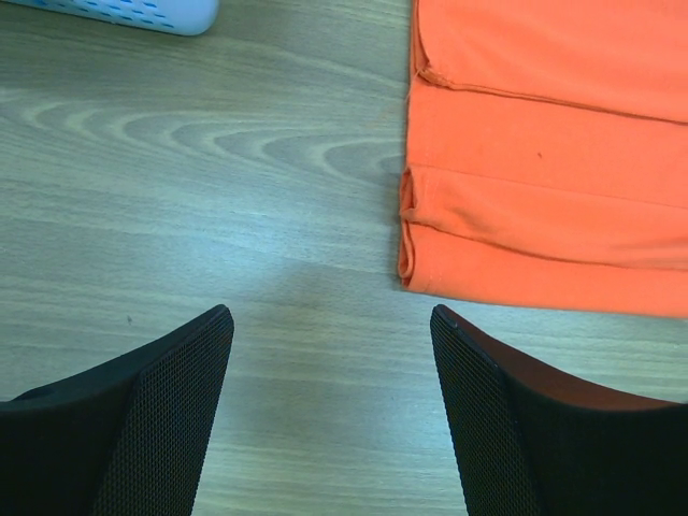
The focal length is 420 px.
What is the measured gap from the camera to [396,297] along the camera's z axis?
253 millimetres

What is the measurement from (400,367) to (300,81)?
181 mm

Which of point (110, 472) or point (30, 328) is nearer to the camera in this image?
point (110, 472)

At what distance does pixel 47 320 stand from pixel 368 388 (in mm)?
182

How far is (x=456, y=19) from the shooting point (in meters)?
0.26

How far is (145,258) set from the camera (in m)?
0.23

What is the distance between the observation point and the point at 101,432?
0.234 feet

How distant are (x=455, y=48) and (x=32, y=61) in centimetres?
24.2

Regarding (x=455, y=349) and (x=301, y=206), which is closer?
(x=455, y=349)

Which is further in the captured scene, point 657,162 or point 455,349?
point 657,162

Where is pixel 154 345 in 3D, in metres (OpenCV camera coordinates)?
(-0.048, 0.020, 0.105)

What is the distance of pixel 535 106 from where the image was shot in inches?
10.57

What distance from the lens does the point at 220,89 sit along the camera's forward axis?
0.24 metres

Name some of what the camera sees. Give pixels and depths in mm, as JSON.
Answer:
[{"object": "orange t-shirt", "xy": [538, 161], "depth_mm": 267}]

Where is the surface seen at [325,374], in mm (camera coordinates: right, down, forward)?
(-13, 65, 246)

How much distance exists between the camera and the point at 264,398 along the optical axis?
0.790ft

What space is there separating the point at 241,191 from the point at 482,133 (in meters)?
0.15

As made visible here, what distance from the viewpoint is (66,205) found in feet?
0.75
